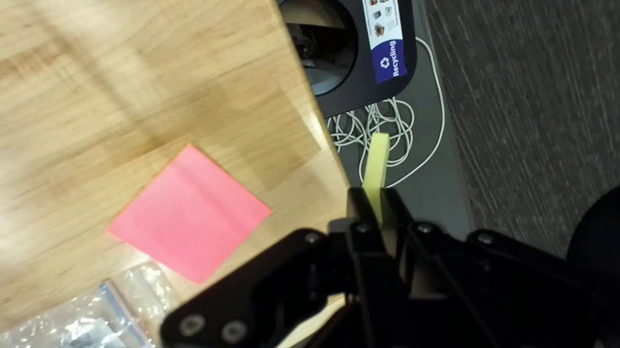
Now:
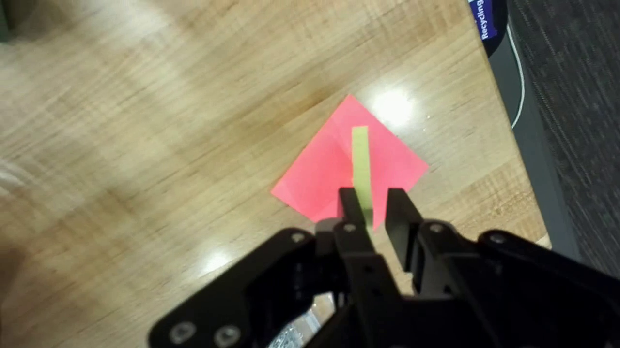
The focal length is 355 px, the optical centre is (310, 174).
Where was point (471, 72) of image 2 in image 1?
[306, 131]
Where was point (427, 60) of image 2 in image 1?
[265, 117]
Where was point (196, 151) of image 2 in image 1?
[21, 187]
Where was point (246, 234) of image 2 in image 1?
[79, 268]
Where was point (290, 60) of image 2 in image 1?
[124, 108]
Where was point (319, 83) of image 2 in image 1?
[155, 131]
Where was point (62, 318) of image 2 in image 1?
out of view
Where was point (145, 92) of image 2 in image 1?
out of view
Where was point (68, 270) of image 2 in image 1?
out of view
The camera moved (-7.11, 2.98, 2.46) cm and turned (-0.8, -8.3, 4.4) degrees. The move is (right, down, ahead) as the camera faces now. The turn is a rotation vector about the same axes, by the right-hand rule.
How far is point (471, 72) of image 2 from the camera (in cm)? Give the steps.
In image 1: (306, 131)
Lens distortion: small
Without the rotation = (306, 131) rotated by (0.8, 8.3, -4.4) degrees = (354, 124)
Disparity in x = 354 - 471 = -117 px
Pixels from centre = 354 - 310 = 44 px
Depth = (focal length * move right - pixels from centre * move ahead) / disparity = (355 * (-7.11) - 44 * 2.46) / (-117) = (-2524.05 - 108.24) / (-117) = -2632.29 / (-117) = 22.5 cm
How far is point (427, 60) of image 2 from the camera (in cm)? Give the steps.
In image 1: (265, 117)
Lens distortion: small
Without the rotation = (265, 117) rotated by (0.8, 8.3, -4.4) degrees = (312, 114)
Disparity in x = 312 - 427 = -115 px
Pixels from centre = 312 - 310 = 2 px
Depth = (focal length * move right - pixels from centre * move ahead) / disparity = (355 * (-7.11) - 2 * 2.46) / (-115) = (-2524.05 - 4.92) / (-115) = -2528.97 / (-115) = 22.0 cm
